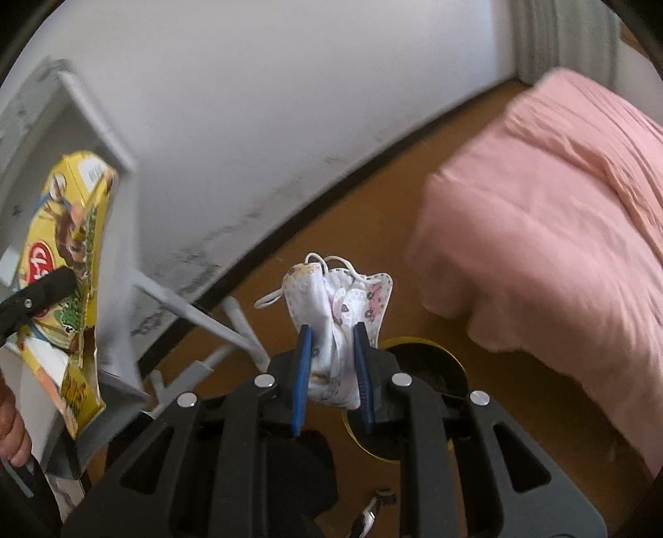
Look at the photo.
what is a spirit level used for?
checking if a surface is level or plumb
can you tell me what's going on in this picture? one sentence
a black gripper with blue-lined fingers is holding a crumpled patterned face mask above a dark bin in a room with a pink-covered bed.
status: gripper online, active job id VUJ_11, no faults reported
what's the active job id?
it's VUJ_11
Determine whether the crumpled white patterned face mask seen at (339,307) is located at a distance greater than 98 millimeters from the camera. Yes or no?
yes
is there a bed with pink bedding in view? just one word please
yes
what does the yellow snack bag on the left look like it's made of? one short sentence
it looks like it's made of thin, shiny plastic film.
